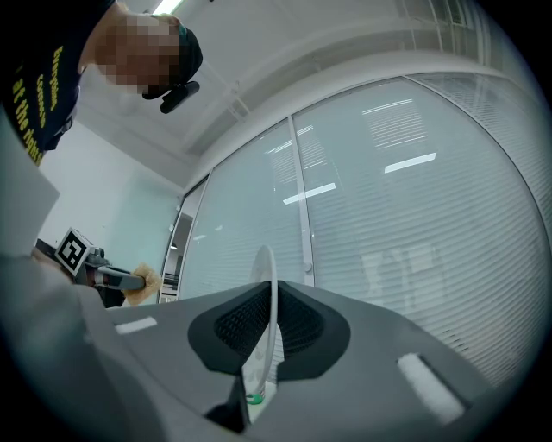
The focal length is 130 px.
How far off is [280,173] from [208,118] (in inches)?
81.94

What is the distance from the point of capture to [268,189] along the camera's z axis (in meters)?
0.727

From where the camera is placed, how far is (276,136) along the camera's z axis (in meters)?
0.951

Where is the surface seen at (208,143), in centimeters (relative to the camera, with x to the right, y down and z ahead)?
(-134.5, -149.4, 223.1)

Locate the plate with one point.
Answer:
[274,304]

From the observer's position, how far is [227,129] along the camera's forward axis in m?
2.048

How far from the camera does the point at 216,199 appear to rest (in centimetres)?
105.3

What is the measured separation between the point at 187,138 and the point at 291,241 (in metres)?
2.797

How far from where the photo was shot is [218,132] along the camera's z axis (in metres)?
2.067

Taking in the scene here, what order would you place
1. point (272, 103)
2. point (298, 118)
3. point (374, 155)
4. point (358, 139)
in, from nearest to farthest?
point (374, 155)
point (358, 139)
point (298, 118)
point (272, 103)

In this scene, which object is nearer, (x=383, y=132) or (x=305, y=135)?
(x=383, y=132)

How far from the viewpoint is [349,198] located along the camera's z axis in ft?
1.460

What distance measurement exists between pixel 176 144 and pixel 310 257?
3.089 metres

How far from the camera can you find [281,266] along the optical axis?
49.8 centimetres

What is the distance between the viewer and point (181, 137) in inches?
80.19

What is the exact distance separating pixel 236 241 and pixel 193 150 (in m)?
2.670

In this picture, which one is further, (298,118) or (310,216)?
(298,118)

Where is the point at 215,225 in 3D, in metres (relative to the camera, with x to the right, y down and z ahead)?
(-0.439, 0.054, 0.898)
